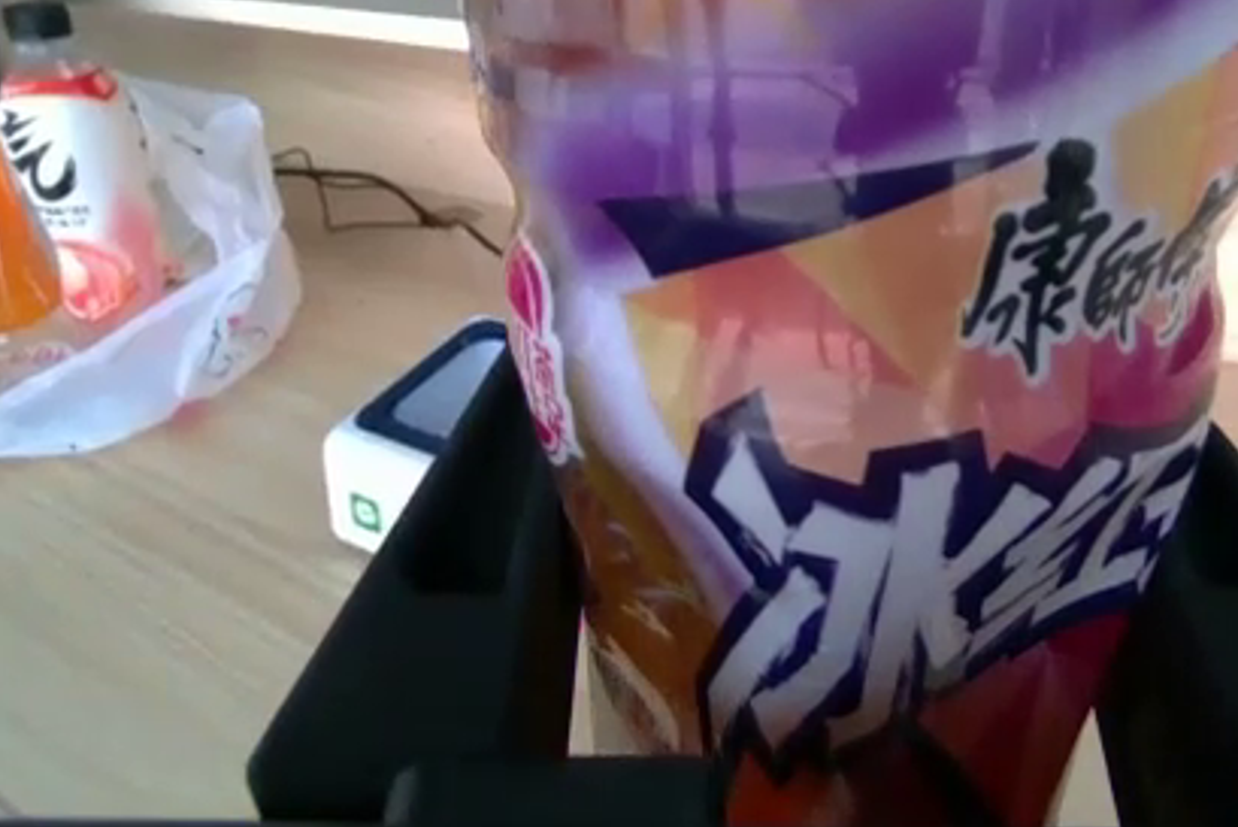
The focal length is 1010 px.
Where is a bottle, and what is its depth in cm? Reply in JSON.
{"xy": [71, 128], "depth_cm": 51.4}
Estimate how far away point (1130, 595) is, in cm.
8.3
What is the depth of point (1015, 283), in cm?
6.4
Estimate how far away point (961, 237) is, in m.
0.062
